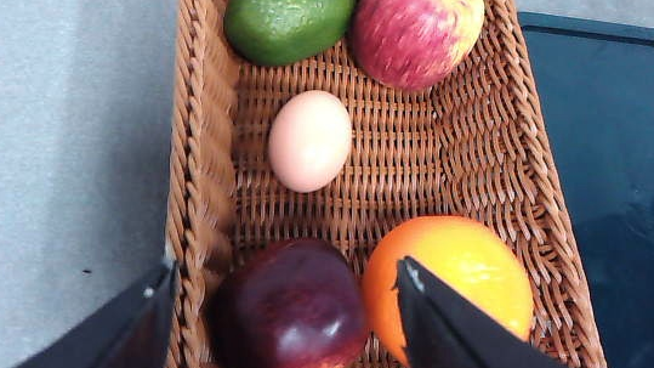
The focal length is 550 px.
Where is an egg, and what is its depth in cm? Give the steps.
Location: (310, 137)
Edge pixels: (286, 187), (332, 95)
Apparent span = sqrt((332 - 286)^2 + (187 - 95)^2) = 103 px
Physical span ≈ 5.5 cm
Distance = focal length * physical span / apparent span = 550 * 5.5 / 103 = 29.4 cm
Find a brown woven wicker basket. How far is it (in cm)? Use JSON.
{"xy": [461, 146], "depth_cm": 33.1}
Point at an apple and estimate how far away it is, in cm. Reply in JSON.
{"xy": [420, 9], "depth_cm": 29.3}
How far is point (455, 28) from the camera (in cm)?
29.7
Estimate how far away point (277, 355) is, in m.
0.22
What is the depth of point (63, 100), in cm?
31.3
